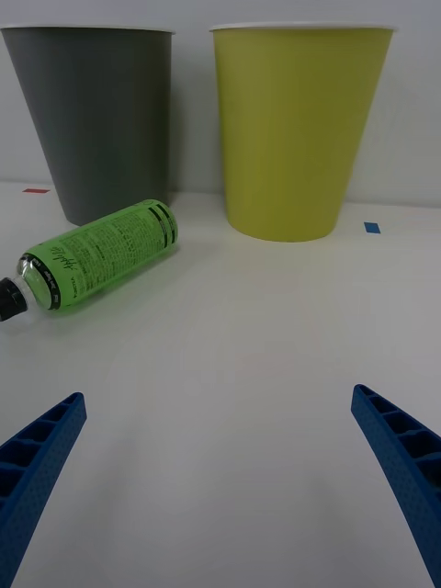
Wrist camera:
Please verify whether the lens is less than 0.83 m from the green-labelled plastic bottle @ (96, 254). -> yes
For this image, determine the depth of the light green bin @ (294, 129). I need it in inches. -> Maybe 15.2 in.
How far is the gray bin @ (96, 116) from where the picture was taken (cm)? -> That's 41.0 cm.
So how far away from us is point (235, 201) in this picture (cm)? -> Point (235, 201) sits about 47.8 cm away.
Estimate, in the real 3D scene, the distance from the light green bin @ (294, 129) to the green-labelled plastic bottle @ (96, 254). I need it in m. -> Approximately 0.246 m.
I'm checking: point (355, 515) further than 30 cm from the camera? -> no
